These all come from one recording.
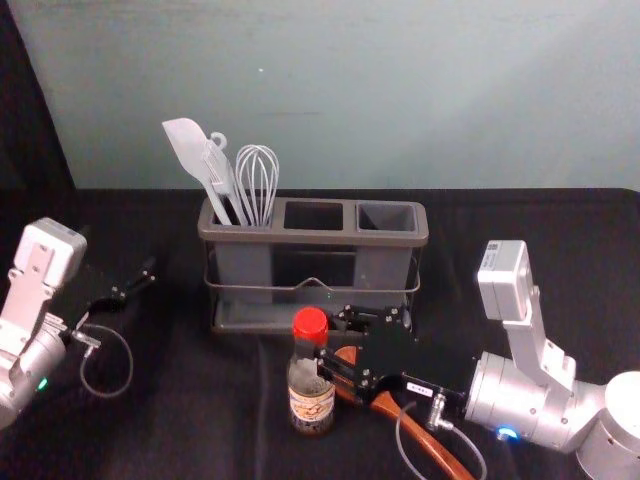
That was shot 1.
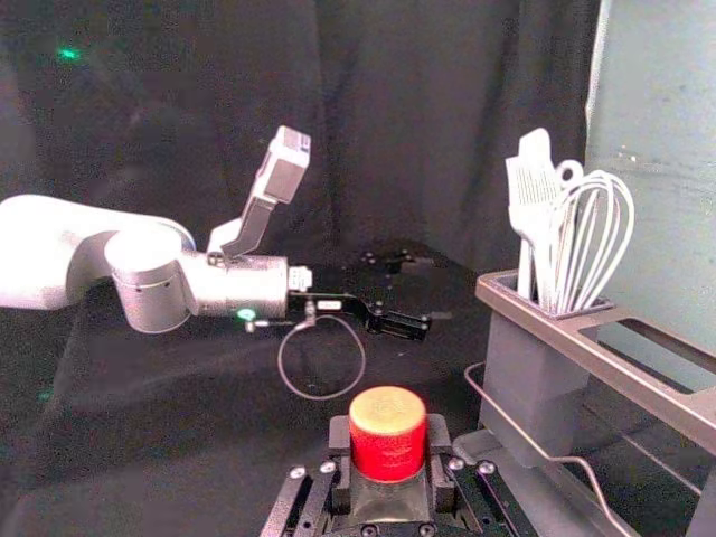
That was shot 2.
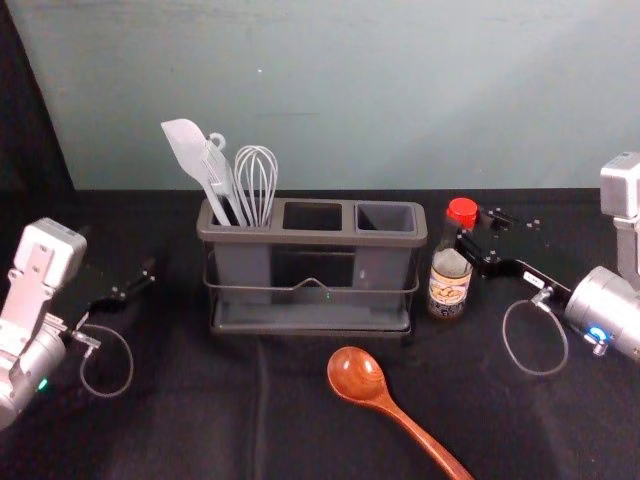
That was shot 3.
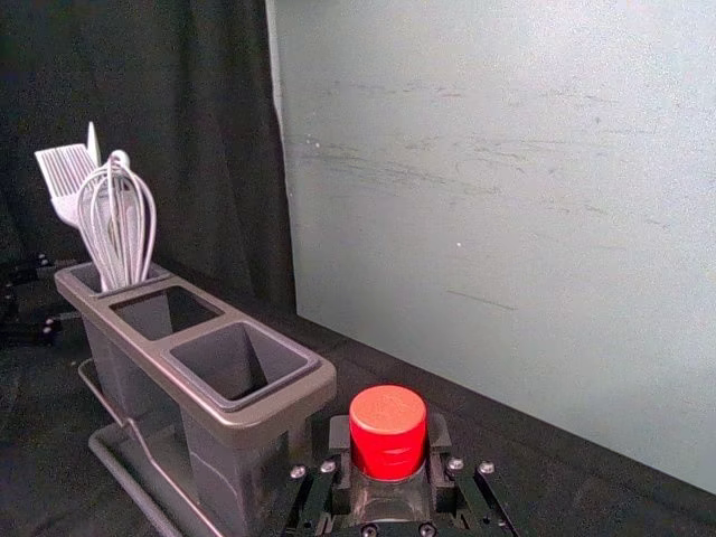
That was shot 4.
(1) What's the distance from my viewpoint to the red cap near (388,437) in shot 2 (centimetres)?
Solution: approximately 12.7 cm
